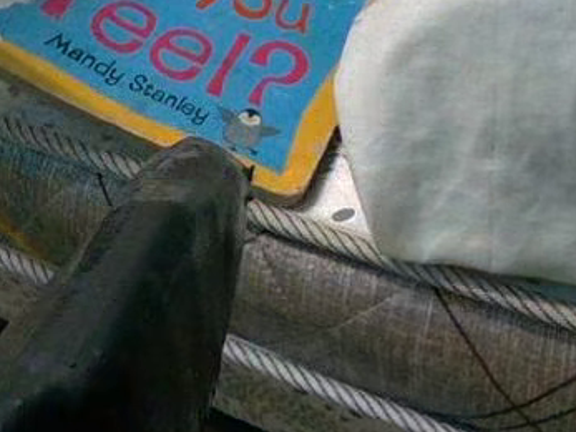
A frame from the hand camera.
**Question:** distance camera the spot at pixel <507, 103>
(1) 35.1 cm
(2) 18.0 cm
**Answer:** (2)

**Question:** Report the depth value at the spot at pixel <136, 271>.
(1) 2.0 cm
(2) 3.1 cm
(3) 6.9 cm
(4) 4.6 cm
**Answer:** (3)

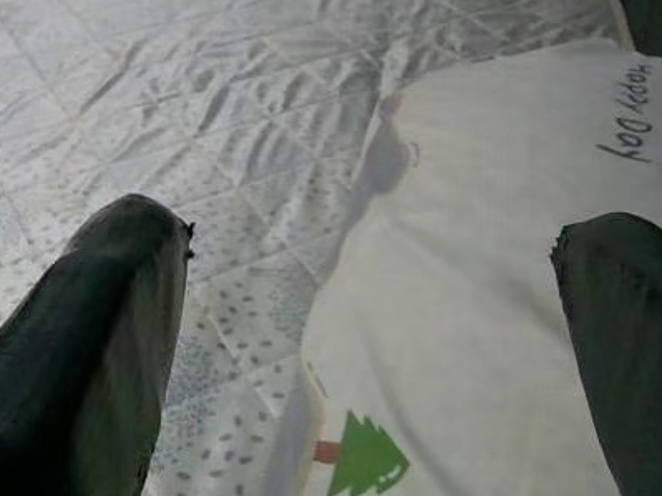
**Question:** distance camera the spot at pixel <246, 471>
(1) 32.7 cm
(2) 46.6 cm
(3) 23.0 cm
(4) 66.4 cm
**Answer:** (2)

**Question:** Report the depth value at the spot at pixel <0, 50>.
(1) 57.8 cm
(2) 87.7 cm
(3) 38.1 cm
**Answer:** (2)

